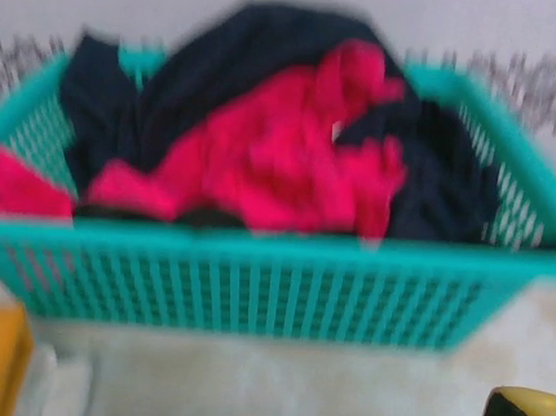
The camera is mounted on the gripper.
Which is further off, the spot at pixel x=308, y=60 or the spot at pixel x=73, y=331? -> The spot at pixel x=308, y=60
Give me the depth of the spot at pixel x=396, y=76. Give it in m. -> Approximately 0.403 m
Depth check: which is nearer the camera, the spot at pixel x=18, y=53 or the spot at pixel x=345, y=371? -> The spot at pixel x=345, y=371
